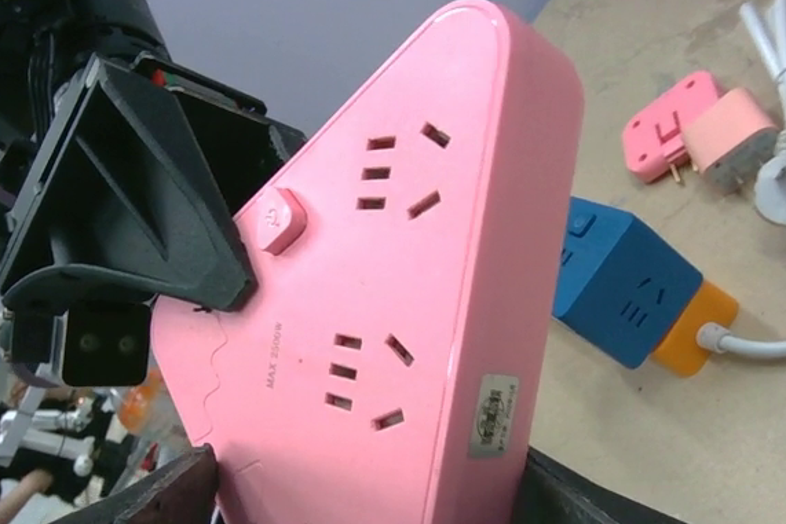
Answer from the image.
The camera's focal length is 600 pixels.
Input: Turn the photo upside down with a half-turn. Is the pink triangular power strip then to the left or right of the blue cube socket? Format: JSON
Output: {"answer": "right"}
Input: Which way, left or right, should you tell someone standing behind the camera and facing the same way to turn so the blue cube socket is straight ahead? Format: JSON
Output: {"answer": "right"}
Input: Which of right or left would make the claim 'the plug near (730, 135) isn't on the gripper's ___' a lie, judging by the camera view? Format: JSON
Output: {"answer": "right"}
Input: In a mirrored copy of the camera image, which side of the pink triangular power strip would the plug appear on: right or left? Format: JSON
Output: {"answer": "left"}
Input: If the pink triangular power strip and the blue cube socket were towed in a line straight toward the camera, would the blue cube socket be in front? Format: JSON
Output: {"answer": "no"}
Input: When painting this scene from back to front, would the pink triangular power strip be painted before the plug? Format: JSON
Output: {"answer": "no"}
